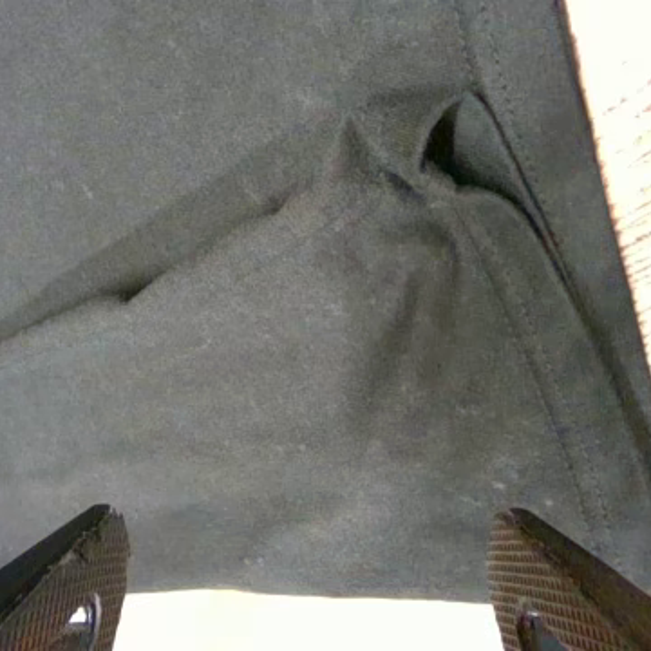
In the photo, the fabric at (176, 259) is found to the left of the gripper.
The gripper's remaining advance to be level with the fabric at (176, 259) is 10.3 centimetres.
